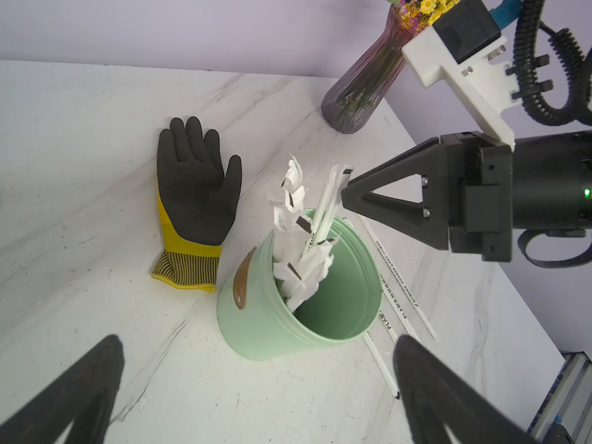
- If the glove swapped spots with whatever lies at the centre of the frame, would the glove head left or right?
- Right
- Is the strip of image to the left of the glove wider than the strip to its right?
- No
